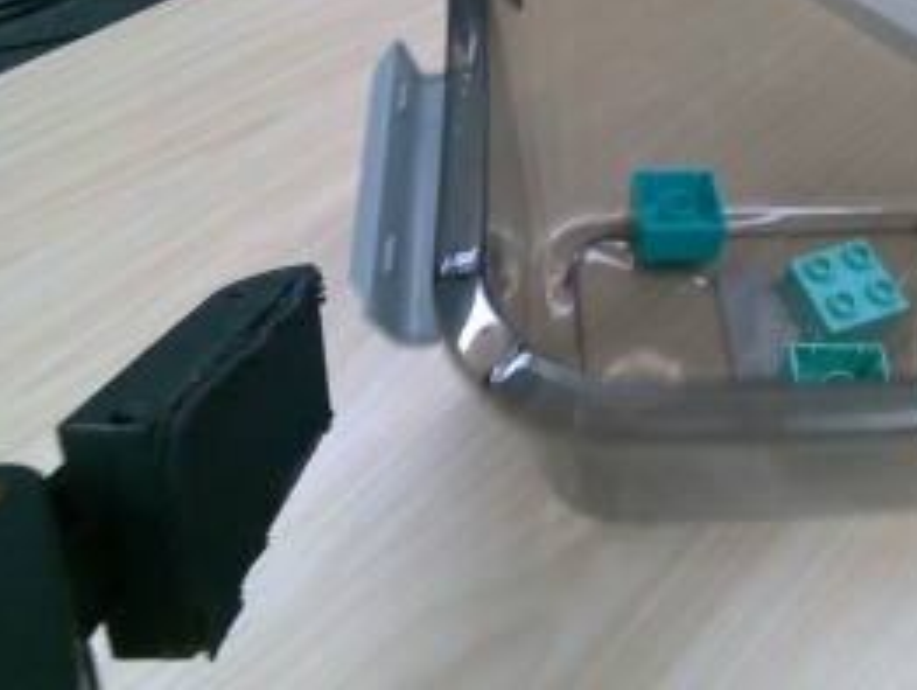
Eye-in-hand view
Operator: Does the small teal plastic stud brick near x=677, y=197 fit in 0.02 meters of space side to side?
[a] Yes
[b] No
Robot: b
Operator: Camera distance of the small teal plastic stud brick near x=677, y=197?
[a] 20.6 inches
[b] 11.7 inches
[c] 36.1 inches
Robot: b
